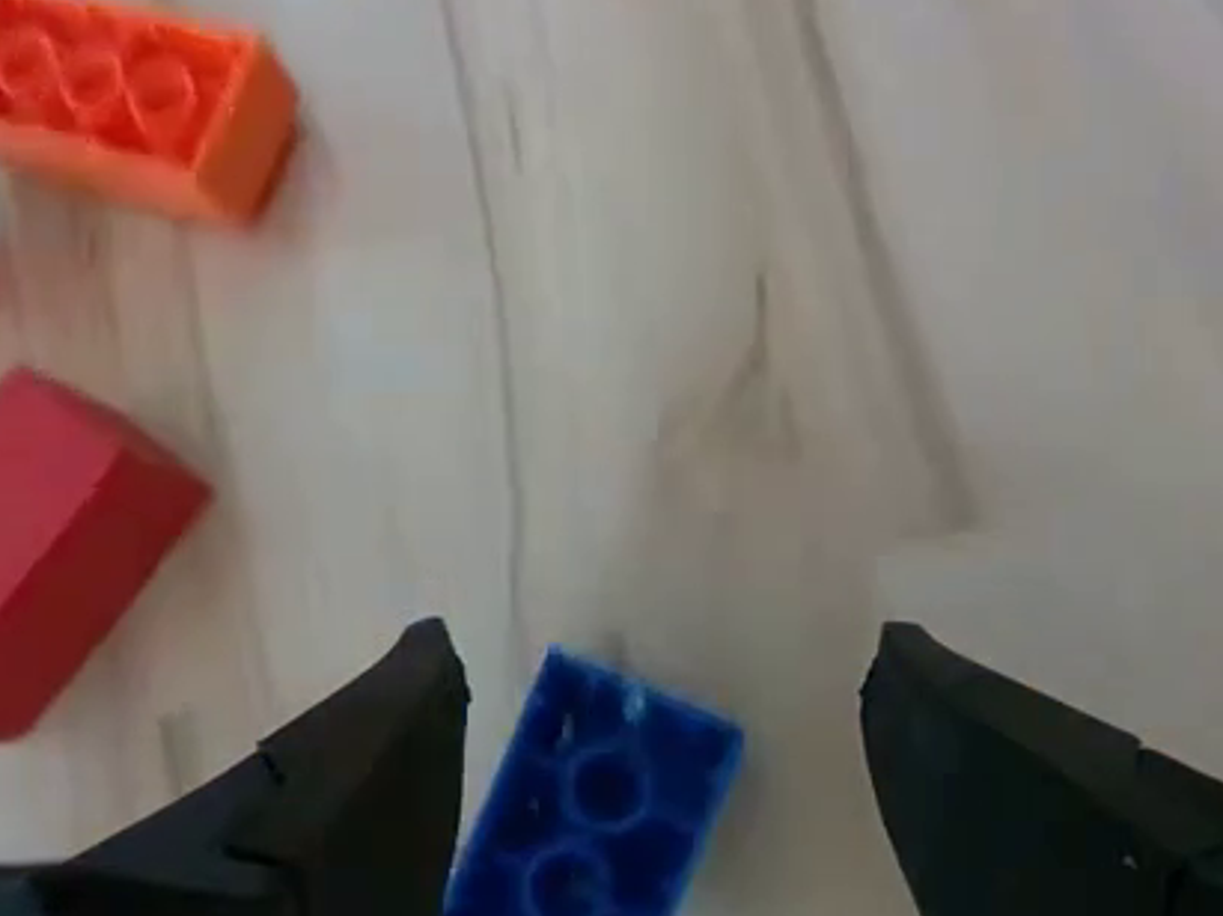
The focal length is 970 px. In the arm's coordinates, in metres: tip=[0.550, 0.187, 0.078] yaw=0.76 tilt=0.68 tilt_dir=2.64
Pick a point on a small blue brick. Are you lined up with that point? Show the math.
Small blue brick: at (593, 840)
Where the gripper would land, going straight down: (698, 706)
Gap right in the picture ≈ -0.016 m
Gap up in the picture ≈ -0.019 m
Picture right, in the arm's axes = (cos(yaw), sin(yaw)) = (cos(0.76), sin(0.76)) = (0.725, 0.689)
Picture up, in the arm's axes = (-sin(yaw), cos(yaw)) = (-0.689, 0.725)
Move = gap right · picture right + gap up · picture up = -0.016 · (0.725, 0.689) + (-0.019) · (-0.689, 0.725) = (0.001, -0.025) m
Goal = tip + move = (0.550, 0.187) + (0.001, -0.025) = (0.551, 0.162) m
Distance to move = √(0.001² + (-0.025)²) = 0.025 m
Lined up (within 0.02 m)? 0.025 ≥ 0.02, so no
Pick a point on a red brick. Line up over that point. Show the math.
Red brick: at (1, 560)
Where the gripper would land, going straight down: (698, 706)
Gap right in the picture ≈ -0.110 m
Gap up in the picture ≈ 0.023 m
Picture right, in the arm's axes = (cos(yaw), sin(yaw)) = (cos(0.76), sin(0.76)) = (0.725, 0.689)
Picture up, in the arm's axes = (-sin(yaw), cos(yaw)) = (-0.689, 0.725)
Move = gap right · picture right + gap up · picture up = -0.110 · (0.725, 0.689) + 0.023 · (-0.689, 0.725) = (-0.096, -0.059) m
Goal = tip + move = (0.550, 0.187) + (-0.096, -0.059) = (0.454, 0.128) m
Distance to move = √((-0.096)² + (-0.059)²) = 0.113 m
Already lined up (within 0.02 m)? 0.113 ≥ 0.02, so no
